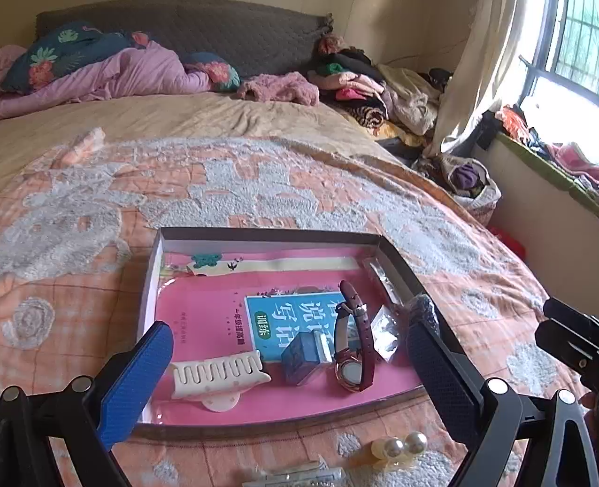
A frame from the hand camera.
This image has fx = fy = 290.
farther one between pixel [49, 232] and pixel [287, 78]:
pixel [287, 78]
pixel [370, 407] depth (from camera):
0.21 meters
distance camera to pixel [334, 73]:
1.50 meters
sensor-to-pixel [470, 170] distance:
1.42 meters
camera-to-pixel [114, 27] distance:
1.17 meters
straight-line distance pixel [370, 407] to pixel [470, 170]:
1.62 meters
